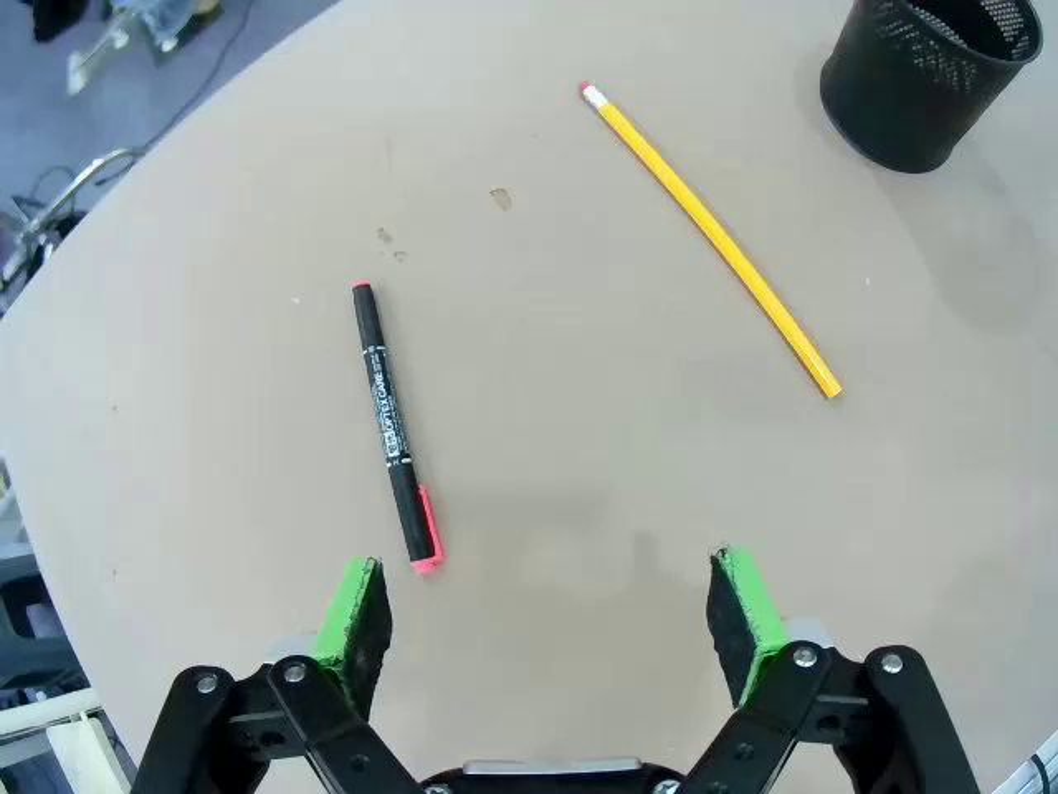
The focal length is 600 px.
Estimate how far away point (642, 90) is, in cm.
26.4
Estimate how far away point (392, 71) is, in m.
0.287
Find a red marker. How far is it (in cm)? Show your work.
Pixel: (395, 429)
Opposite edges: (358, 283), (430, 570)
Size in pixels = √((430 − 358)² + (570 − 283)²) = 296 px
True size ≈ 13.2 cm
Depth = focal length × true size ÷ size in pixels = 600 × 13.2 ÷ 296 = 26.8 cm
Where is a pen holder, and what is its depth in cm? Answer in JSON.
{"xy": [933, 75], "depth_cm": 17.0}
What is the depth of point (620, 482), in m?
0.246
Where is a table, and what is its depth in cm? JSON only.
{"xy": [546, 181], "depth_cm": 26.6}
